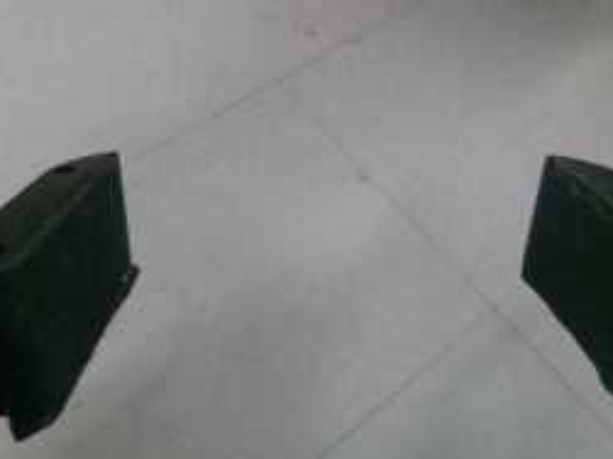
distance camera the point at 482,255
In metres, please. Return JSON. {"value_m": 0.145}
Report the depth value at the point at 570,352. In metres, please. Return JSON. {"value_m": 0.133}
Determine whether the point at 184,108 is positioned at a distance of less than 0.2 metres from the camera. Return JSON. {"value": true}
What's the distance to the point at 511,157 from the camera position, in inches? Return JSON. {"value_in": 6.3}
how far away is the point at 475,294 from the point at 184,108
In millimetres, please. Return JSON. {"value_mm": 99}
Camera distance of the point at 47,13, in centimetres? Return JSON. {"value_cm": 17.5}
